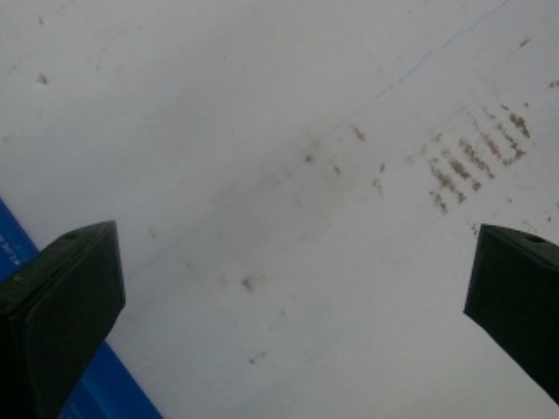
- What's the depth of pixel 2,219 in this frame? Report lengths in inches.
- 7.0 inches.
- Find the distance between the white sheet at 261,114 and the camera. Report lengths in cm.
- 20.7 centimeters.
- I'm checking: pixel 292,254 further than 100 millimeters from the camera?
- Yes.
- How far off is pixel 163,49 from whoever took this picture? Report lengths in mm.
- 200 millimeters.
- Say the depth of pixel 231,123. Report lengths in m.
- 0.205 meters.
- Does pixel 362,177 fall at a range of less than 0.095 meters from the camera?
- No.
